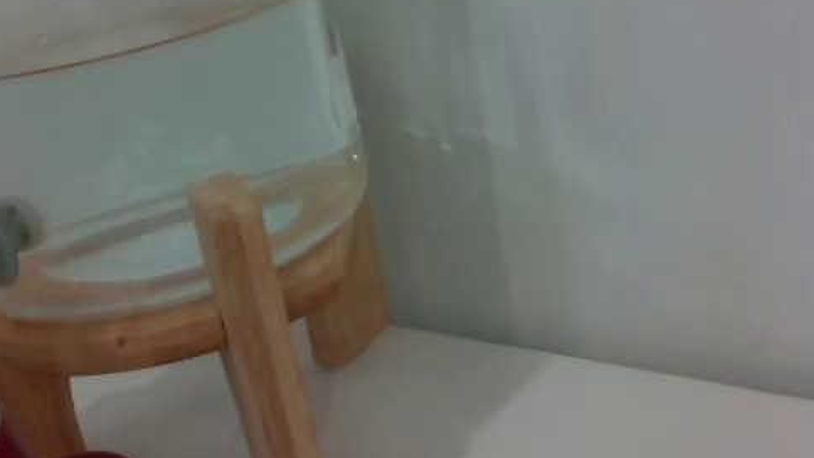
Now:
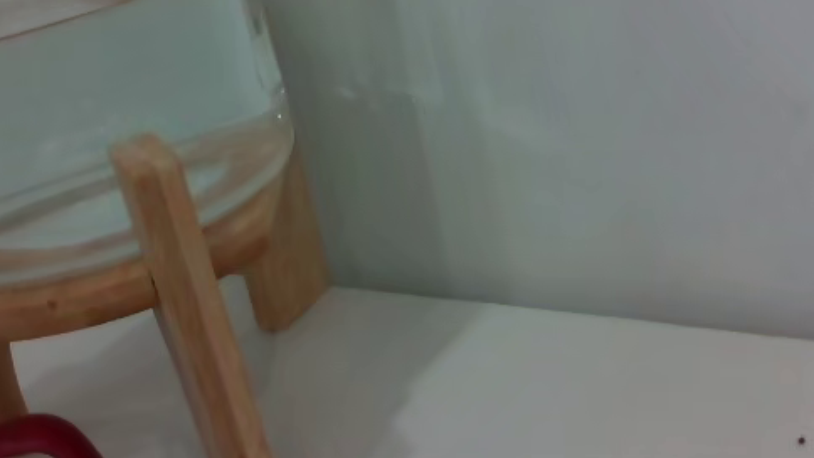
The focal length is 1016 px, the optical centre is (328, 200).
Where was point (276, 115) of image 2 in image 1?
[352, 154]
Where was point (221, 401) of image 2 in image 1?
[286, 449]
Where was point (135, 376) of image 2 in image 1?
[189, 408]
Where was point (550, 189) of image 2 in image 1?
[626, 240]
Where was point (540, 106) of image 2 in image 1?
[620, 156]
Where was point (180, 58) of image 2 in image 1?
[260, 96]
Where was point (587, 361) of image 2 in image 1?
[659, 421]
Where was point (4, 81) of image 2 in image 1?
[84, 114]
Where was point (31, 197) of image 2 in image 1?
[104, 231]
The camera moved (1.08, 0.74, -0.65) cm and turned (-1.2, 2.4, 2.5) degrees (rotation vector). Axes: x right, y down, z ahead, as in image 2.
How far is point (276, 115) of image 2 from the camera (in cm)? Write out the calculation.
Same point in image 1: (352, 154)
Lens distortion: small
Without the rotation = (352, 154) rotated by (1.2, -2.4, -2.5) degrees = (307, 133)
Shift in x = 307 - 276 = 31 px
Pixels from centre = 307 - 328 = -21 px
Depth = (focal length · move right - pixels from centre · move ahead) / shift = (1016 · 1.08 - (-21) · (-0.65)) / 31 = (1097.28 - 13.65) / 31 = 1083.63 / 31 = 35.0 cm
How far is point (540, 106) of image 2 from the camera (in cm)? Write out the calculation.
Same point in image 1: (620, 156)
Lens distortion: small
Without the rotation = (620, 156) rotated by (1.2, -2.4, -2.5) degrees = (572, 124)
Shift in x = 572 - 540 = 32 px
Pixels from centre = 572 - 328 = 244 px
Depth = (focal length · move right - pixels from centre · move ahead) / shift = (1016 · 1.08 - 244 · (-0.65)) / 32 = (1097.28 - (-158.6)) / 32 = 1255.88 / 32 = 39.2 cm
